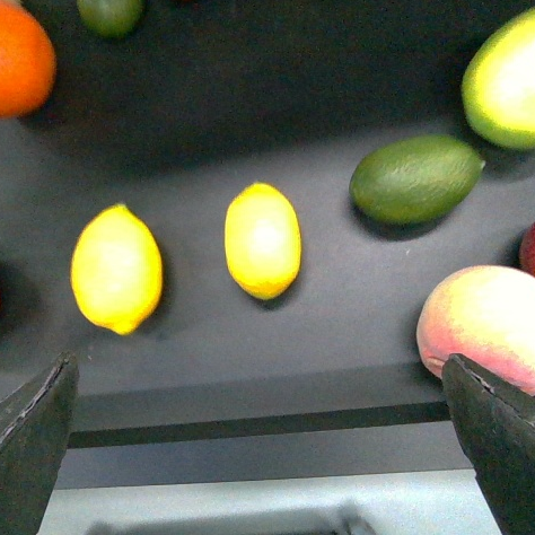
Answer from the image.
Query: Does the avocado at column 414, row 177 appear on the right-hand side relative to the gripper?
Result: yes
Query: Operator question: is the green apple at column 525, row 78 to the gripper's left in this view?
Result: no
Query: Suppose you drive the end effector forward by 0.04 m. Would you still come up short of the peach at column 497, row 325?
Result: yes
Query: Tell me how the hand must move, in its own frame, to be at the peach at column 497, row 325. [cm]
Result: 12.0 cm to the right, then 5.6 cm down, then 9.0 cm forward
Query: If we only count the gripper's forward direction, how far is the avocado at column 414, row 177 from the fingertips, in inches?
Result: 7.0 in
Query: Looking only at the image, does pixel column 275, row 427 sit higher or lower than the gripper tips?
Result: lower
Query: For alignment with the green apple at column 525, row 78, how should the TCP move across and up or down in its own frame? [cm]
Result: 16.0 cm to the right, then 3.8 cm up
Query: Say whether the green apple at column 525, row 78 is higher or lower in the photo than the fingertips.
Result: higher
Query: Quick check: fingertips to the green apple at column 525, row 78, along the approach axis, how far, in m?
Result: 0.191 m
